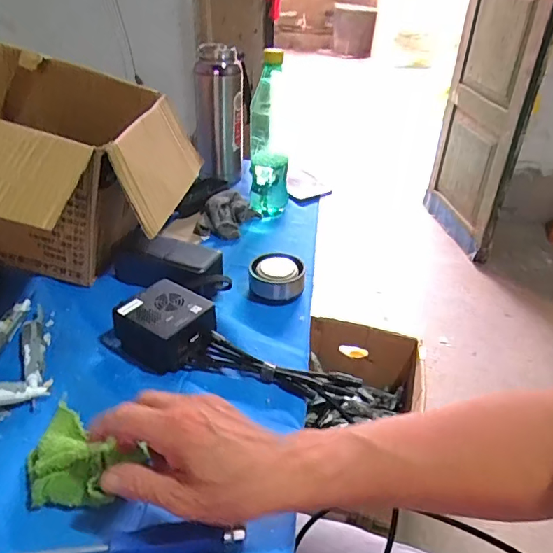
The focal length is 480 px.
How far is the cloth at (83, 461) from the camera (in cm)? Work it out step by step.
Edges: (27, 458), (150, 458)
Physical size ≈ 9.3 cm
Size in pixels = 150 - 27 = 123 px
Depth = focal length × physical size / size in pixels = 480 × 9.3 / 123 = 36.3 cm
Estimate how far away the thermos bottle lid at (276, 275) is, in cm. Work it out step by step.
Edges: (248, 278), (305, 278)
Physical size ≈ 6.8 cm
Size in pixels = 305 - 248 = 57 px
Depth = focal length × physical size / size in pixels = 480 × 6.8 / 57 = 57.3 cm
